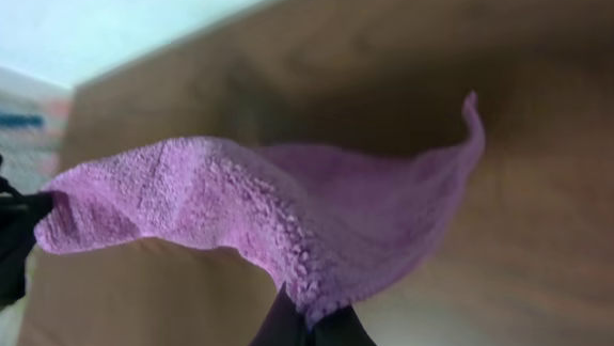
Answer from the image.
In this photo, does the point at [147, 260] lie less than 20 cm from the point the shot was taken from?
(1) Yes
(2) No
2
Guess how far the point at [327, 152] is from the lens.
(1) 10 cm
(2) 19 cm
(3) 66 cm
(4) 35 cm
4
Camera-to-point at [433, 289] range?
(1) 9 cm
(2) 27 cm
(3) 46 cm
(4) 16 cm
2
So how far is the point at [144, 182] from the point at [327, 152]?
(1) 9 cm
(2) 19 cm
2
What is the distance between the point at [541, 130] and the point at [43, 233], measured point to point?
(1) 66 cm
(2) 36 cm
2
